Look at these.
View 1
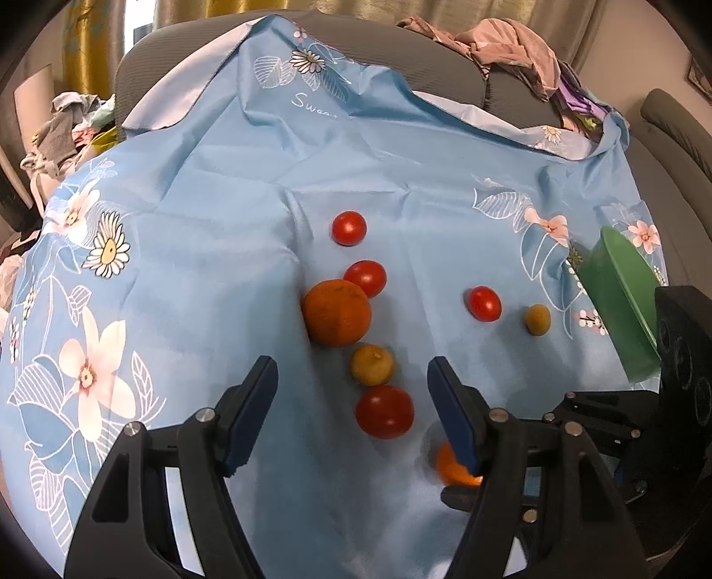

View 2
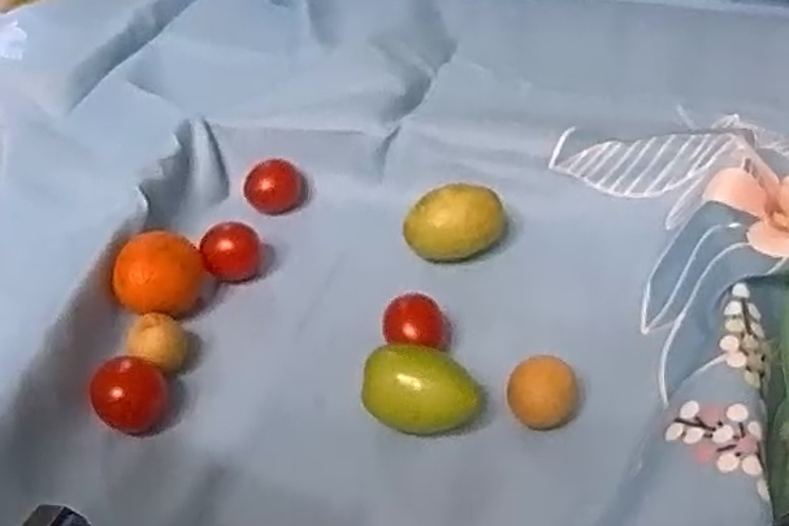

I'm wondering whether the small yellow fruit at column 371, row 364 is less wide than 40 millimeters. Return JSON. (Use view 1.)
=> {"value": true}
